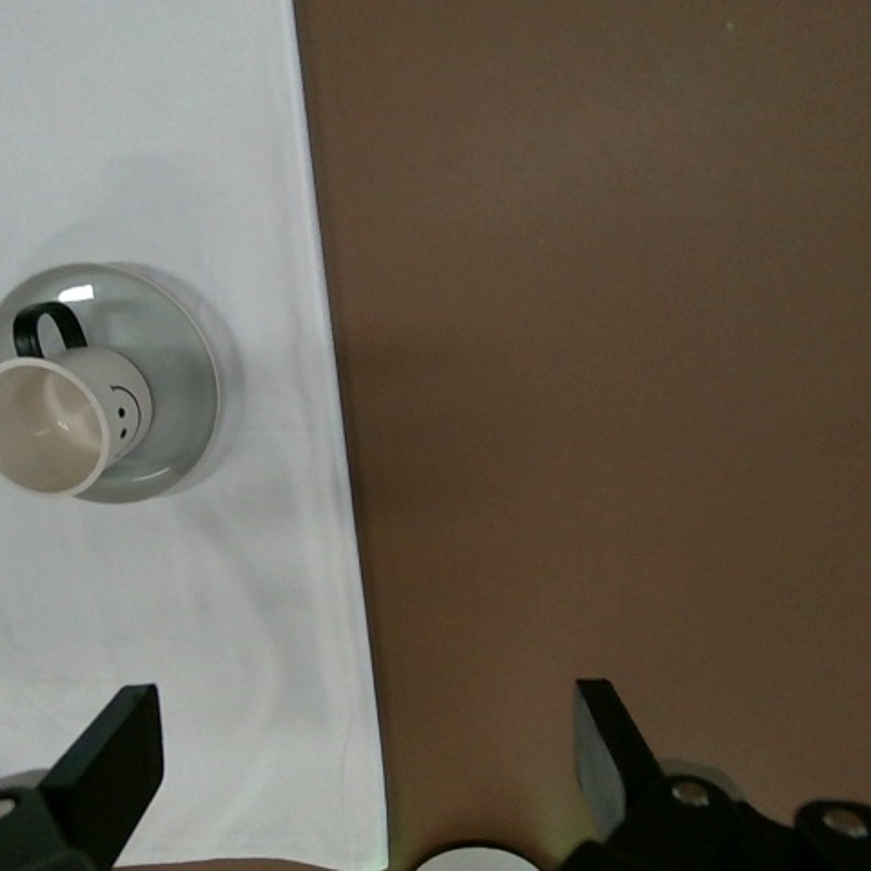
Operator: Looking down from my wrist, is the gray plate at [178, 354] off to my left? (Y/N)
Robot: Y
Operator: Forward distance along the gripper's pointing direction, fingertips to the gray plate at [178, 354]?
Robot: 37.8 centimeters
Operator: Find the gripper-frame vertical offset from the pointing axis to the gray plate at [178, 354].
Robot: up 8.0 centimeters
